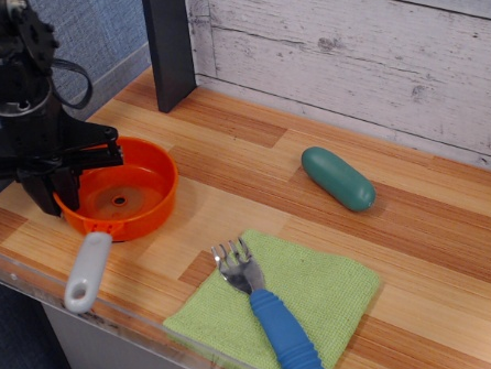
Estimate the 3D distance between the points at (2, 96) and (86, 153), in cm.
7.8
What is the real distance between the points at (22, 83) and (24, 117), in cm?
2.2
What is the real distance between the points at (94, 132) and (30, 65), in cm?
7.0
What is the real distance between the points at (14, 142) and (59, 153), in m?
0.029
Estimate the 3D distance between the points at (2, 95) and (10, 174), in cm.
7.9
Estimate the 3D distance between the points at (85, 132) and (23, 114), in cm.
5.6
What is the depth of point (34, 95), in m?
0.401
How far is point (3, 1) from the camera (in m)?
0.343
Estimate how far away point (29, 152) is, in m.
0.439
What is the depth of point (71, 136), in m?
0.451
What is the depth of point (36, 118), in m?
0.416
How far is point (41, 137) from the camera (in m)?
0.430
